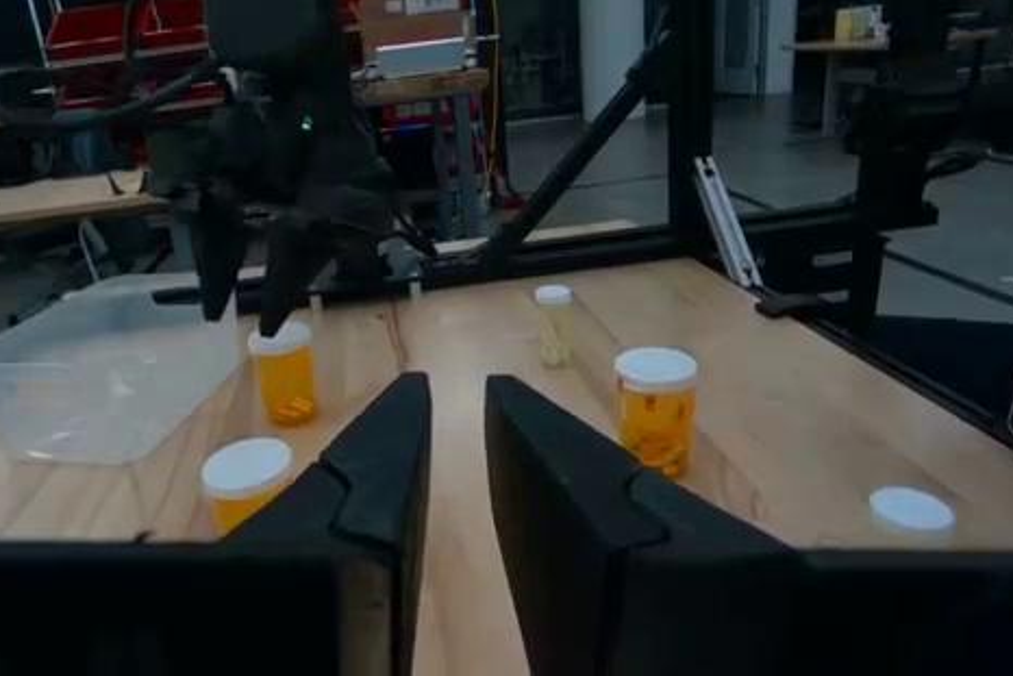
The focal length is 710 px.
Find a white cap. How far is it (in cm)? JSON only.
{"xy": [248, 468], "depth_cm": 34.7}
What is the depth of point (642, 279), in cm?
72.3
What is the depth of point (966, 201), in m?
3.76
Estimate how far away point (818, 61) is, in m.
5.21
